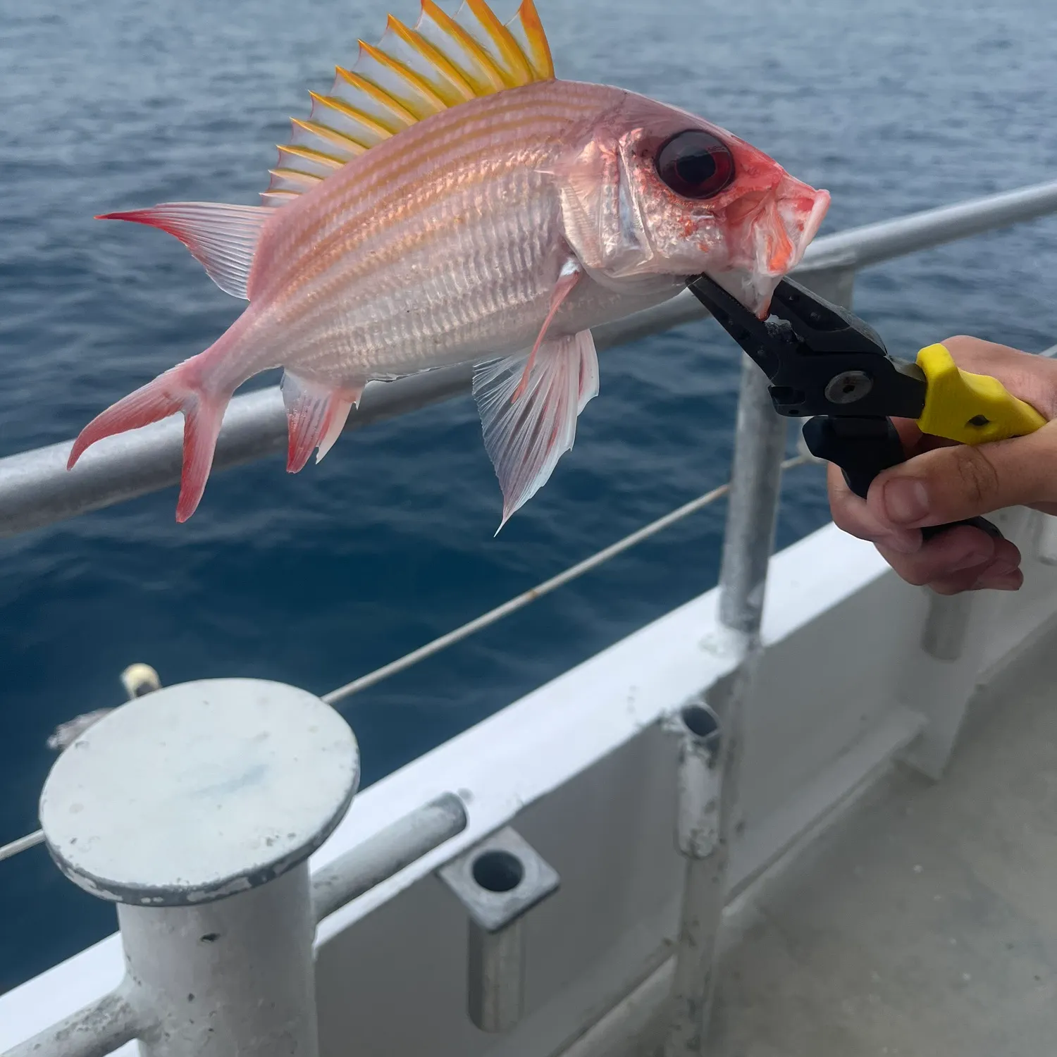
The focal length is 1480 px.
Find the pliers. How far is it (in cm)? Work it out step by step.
Position in the image: (862, 386)
Edge pixels: (687, 285), (1033, 430)
Span in the image = √((1033 − 687)² + (430 − 285)²) = 375 px
Physical span ≈ 12.0 cm
Distance from the camera = focal length × physical span ÷ span in the image = 1480 × 12.0 ÷ 375 = 47.4 cm
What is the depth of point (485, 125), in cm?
35.6
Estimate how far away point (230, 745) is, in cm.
56.4
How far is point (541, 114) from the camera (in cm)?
35.7
